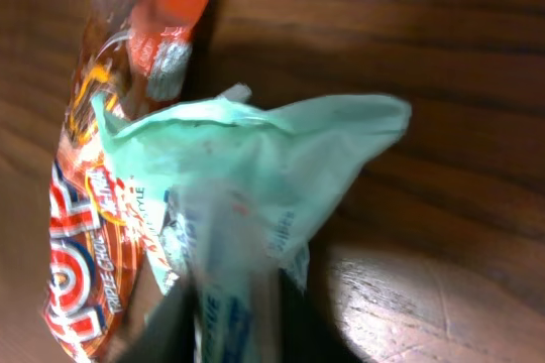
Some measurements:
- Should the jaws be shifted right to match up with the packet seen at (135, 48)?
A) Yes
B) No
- B)
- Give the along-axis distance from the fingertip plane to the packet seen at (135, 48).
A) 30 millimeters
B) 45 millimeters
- A)
